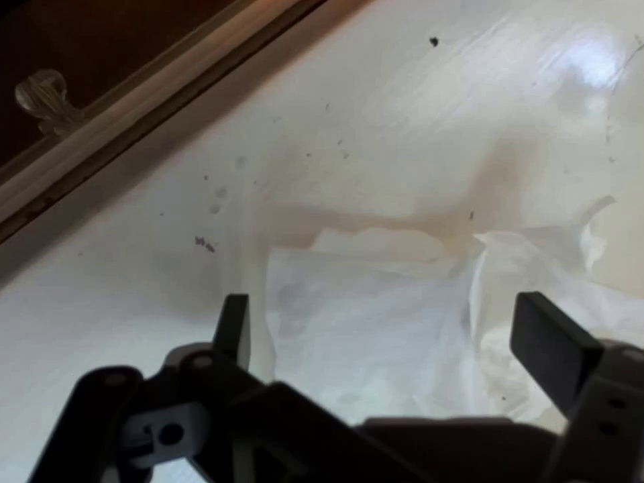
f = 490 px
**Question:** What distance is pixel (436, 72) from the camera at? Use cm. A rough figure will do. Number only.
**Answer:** 20

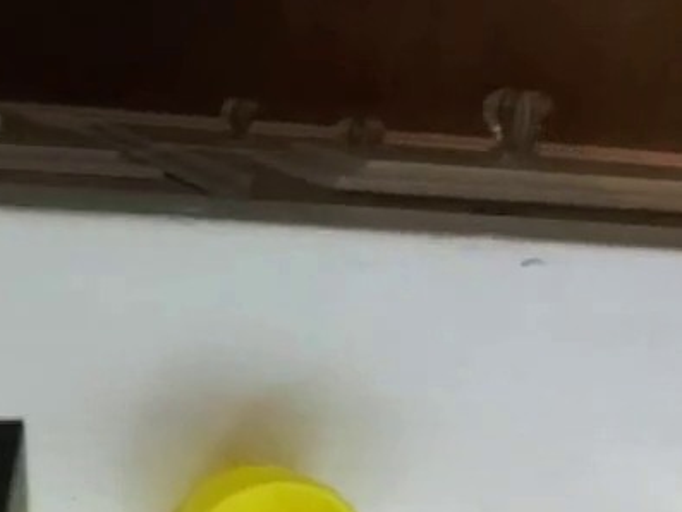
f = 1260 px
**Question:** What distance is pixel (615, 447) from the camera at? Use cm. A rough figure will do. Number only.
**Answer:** 44

